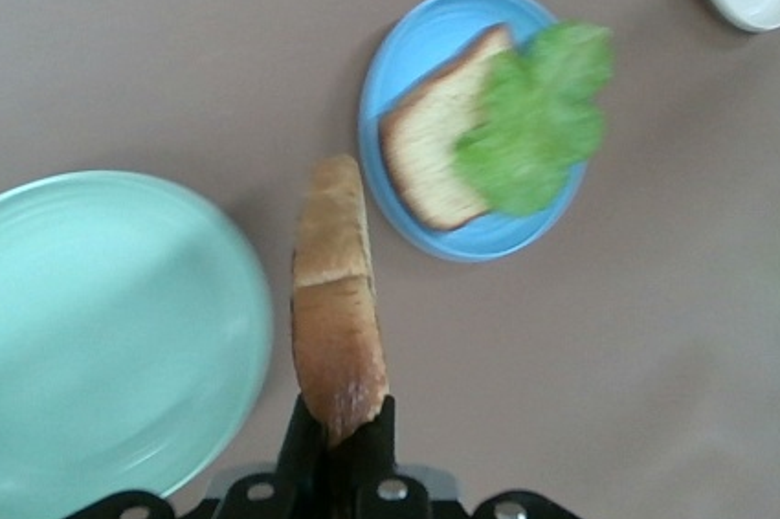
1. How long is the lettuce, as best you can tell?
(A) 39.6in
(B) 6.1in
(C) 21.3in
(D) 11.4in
(B)
